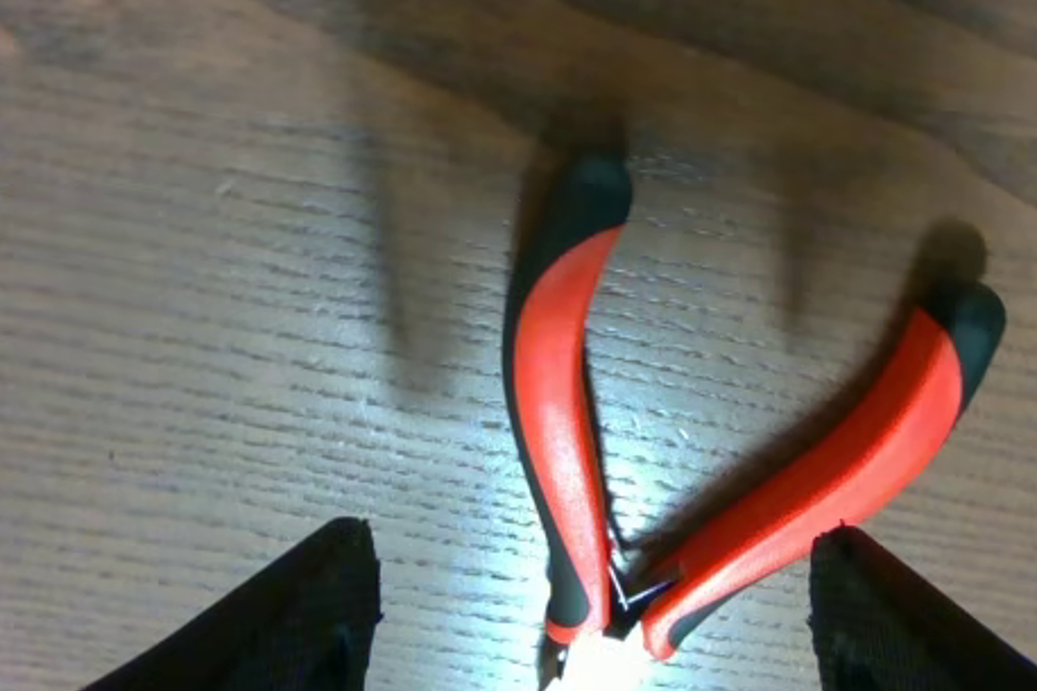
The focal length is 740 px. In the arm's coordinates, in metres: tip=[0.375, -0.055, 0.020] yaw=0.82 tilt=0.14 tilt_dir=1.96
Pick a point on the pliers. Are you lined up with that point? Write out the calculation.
Pliers: at (856, 467)
Where the gripper would land: (584, 473)
Gap right in the picture: about 0.044 m
Gap up in the picture: about 0.000 m
Picture right, in the arm's axes = (cos(yaw), sin(yaw)) = (cos(0.82), sin(0.82)) = (0.682, 0.731)
Picture up, in the arm's axes = (-sin(yaw), cos(yaw)) = (-0.731, 0.682)
Move = gap right * picture right + gap up * picture up = 0.044 * (0.682, 0.731) + 0.000 * (-0.731, 0.682) = (0.030, 0.032) m
New position = tip + move = (0.375, -0.055) + (0.030, 0.032) = (0.405, -0.023) m
Length of the move = sqrt(0.030^2 + 0.032^2) = 0.044 m
Lined up (within 0.02 m)? 0.044 >= 0.02, so no
